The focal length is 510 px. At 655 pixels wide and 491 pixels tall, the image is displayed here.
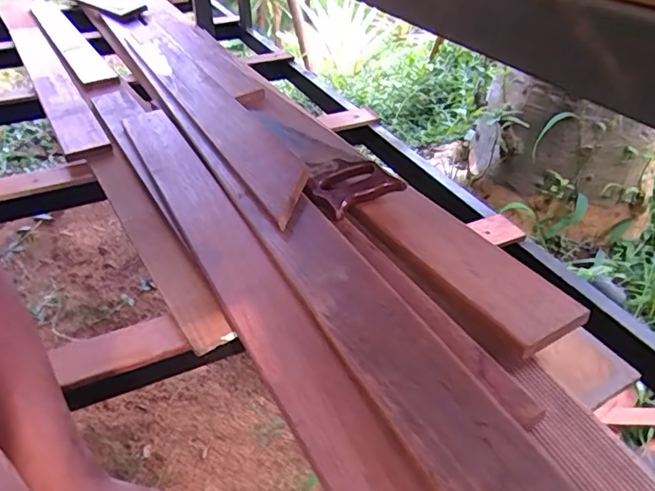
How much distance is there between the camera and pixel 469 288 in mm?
559

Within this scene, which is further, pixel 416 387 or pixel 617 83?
pixel 416 387

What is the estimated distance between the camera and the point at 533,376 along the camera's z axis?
1.683ft

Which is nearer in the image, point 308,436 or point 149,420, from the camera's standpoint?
point 308,436

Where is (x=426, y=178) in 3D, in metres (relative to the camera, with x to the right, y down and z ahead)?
(0.193, -0.131, 0.993)

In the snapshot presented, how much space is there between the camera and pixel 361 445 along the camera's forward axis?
459mm

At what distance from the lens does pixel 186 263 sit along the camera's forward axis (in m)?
0.737

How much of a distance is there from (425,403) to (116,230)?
1.957m

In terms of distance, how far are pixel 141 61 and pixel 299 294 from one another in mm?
953

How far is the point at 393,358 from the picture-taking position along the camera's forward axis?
0.497 meters

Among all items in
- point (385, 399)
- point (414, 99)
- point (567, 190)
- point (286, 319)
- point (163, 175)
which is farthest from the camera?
point (414, 99)

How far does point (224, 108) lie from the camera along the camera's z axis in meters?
0.935

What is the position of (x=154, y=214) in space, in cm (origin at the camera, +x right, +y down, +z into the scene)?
(-28.0, -5.0, 82.7)

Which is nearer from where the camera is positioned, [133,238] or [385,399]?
[385,399]

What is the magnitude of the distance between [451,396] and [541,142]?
1.320 m

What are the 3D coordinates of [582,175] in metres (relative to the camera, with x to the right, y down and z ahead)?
(0.787, -0.215, 1.573)

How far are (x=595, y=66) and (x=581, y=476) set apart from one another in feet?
1.070

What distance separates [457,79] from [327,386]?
8.123 feet

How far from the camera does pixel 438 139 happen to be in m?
2.348

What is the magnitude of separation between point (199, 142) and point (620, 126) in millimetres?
1195

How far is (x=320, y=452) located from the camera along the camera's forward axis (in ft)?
1.511

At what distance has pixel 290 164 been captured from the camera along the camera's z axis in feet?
2.503

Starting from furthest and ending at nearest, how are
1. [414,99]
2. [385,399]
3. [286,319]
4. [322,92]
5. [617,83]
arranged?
[414,99], [322,92], [286,319], [385,399], [617,83]
